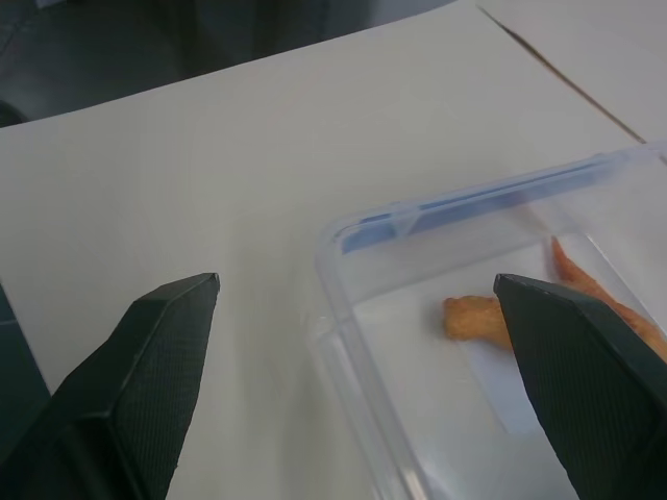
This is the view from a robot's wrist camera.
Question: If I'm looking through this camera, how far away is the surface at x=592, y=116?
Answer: Seen from the camera, the surface at x=592, y=116 lies at a depth of 28.0 centimetres.

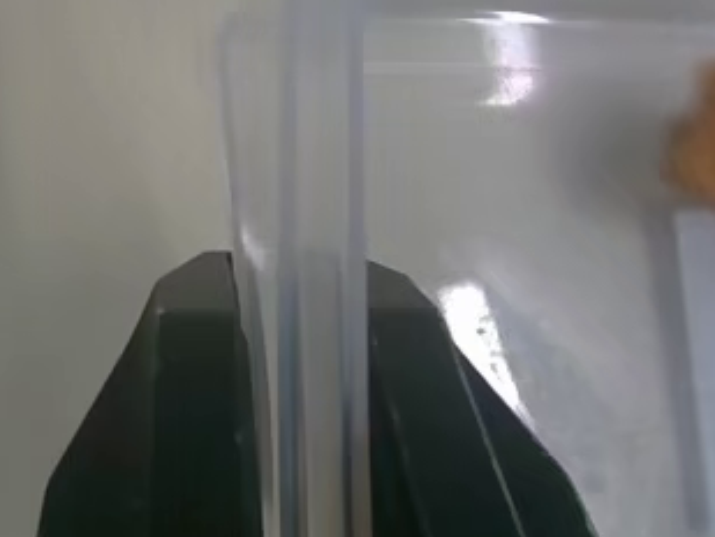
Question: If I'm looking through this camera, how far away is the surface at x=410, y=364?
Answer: Seen from the camera, the surface at x=410, y=364 lies at a depth of 7.4 centimetres.

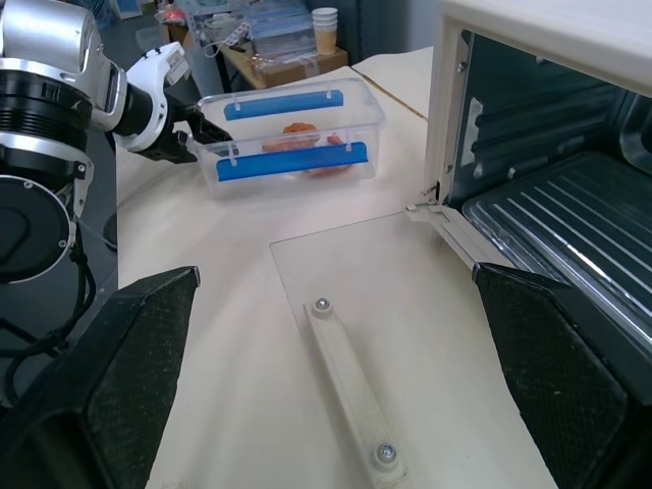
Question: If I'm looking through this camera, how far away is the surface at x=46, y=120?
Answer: Seen from the camera, the surface at x=46, y=120 lies at a depth of 27.9 centimetres.

